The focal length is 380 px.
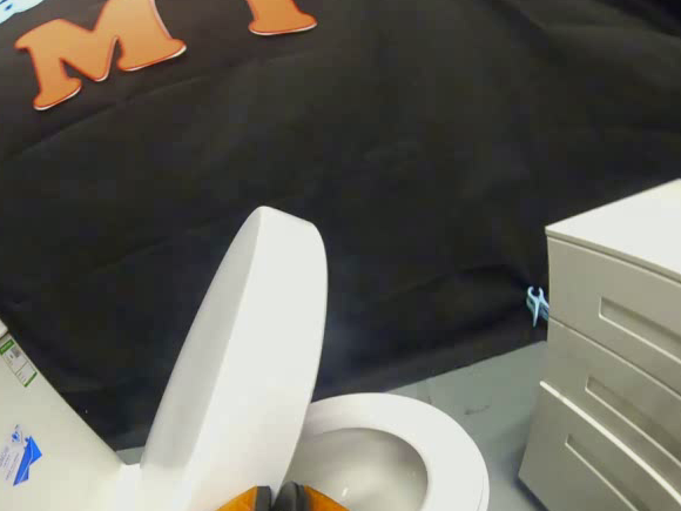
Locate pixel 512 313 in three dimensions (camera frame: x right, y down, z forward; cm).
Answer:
(63.9, 20.7, 130.9)

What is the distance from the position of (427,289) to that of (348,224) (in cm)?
35.9

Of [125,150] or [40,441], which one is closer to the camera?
[40,441]

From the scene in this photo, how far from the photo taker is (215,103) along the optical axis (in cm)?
86.6

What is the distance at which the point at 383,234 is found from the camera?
1097 millimetres

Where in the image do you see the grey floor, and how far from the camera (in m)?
[490, 391], 1.058 m

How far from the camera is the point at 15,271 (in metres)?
0.81

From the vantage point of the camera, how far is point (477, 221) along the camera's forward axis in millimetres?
1159

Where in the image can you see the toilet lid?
(237, 368)

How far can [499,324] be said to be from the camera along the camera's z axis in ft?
4.32

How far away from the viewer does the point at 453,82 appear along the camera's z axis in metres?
1.00

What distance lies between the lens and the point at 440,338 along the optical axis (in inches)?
50.37

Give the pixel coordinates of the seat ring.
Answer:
(454,473)

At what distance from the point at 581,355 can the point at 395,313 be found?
77.9cm

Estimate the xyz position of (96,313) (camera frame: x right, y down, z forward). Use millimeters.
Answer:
(-682, 158, 918)

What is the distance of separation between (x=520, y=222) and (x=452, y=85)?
540 millimetres

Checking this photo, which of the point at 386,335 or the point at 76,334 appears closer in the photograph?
the point at 76,334

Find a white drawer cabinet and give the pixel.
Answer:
(672,391)

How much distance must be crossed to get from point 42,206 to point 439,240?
3.695 feet

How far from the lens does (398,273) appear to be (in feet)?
3.78
